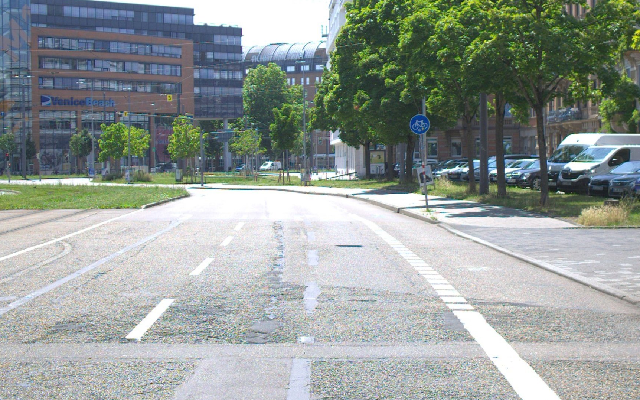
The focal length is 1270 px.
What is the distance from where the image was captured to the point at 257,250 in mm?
21302

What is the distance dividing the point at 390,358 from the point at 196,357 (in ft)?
4.99

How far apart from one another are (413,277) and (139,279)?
11.7 ft

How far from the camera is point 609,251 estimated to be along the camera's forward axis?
21518 millimetres

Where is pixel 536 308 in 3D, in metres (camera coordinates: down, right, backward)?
(1.14, 2.30, -13.51)

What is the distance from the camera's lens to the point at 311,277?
16.4 m

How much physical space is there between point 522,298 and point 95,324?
4.99 metres

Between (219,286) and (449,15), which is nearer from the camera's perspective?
(219,286)

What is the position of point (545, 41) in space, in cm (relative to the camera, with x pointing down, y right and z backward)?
(-445, 636, -3581)

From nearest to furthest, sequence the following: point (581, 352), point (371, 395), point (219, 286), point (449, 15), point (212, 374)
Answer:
1. point (371, 395)
2. point (212, 374)
3. point (581, 352)
4. point (219, 286)
5. point (449, 15)

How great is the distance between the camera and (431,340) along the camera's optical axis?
1102 centimetres

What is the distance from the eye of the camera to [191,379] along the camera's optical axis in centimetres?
885

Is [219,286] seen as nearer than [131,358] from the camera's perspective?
No

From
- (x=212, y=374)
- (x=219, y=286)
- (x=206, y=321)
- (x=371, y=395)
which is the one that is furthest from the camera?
(x=219, y=286)

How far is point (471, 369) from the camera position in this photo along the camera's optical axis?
9.49m

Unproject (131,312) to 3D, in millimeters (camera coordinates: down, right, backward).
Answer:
(1119, -1887, -12760)

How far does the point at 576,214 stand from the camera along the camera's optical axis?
103 ft

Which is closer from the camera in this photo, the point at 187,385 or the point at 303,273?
the point at 187,385

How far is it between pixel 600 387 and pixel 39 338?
4.89 m

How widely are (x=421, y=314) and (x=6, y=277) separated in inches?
240

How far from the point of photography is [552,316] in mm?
12956

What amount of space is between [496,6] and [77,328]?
3246cm

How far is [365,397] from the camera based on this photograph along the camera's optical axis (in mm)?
8360
